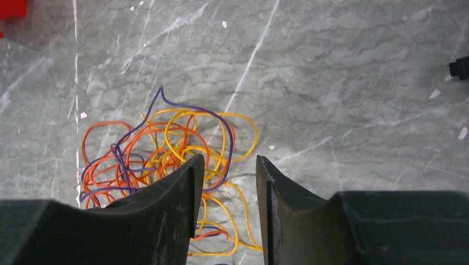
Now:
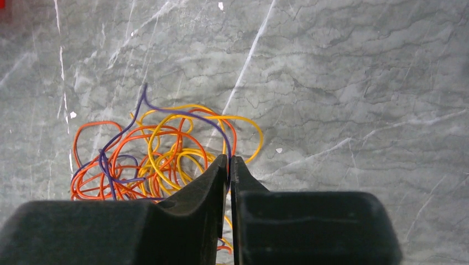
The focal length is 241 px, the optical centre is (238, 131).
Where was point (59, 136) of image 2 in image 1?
[68, 135]
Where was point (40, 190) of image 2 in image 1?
[43, 187]
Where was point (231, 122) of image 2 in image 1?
[230, 123]
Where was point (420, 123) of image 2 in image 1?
[386, 125]
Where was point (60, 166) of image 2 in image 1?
[66, 163]
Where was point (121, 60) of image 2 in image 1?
[133, 67]
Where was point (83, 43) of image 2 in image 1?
[98, 51]
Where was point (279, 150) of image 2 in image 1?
[271, 148]
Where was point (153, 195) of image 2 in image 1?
hidden
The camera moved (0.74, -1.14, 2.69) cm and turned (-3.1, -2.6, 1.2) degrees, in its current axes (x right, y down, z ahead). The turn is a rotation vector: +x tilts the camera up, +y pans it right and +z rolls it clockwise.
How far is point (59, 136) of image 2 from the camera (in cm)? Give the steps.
Match in image 1: (68, 135)
Lens distortion: small
With the camera's turn undone = (68, 135) rotated by (3.1, 2.6, -1.2) degrees = (84, 125)
Disparity in x = 84 - 59 = 25 px
Pixels from centre = 84 - 238 = -154 px
Depth = (focal length · move right - pixels from centre · move ahead) / disparity = (241 · 0.74 - (-154) · 2.69) / 25 = (178.34 - (-414.26)) / 25 = 592.6 / 25 = 23.7 cm
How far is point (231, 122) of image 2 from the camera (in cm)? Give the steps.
Match in image 1: (230, 123)
Lens distortion: small
With the camera's turn undone = (230, 123) rotated by (3.1, 2.6, -1.2) degrees = (241, 110)
Disparity in y = 110 - 122 = -12 px
Pixels from centre = 110 - 131 = -21 px
Depth = (focal length · move down - pixels from centre · move ahead) / disparity = (241 · (-1.14) - (-21) · 2.69) / (-12) = (-274.74 - (-56.49)) / (-12) = -218.25 / (-12) = 18.2 cm
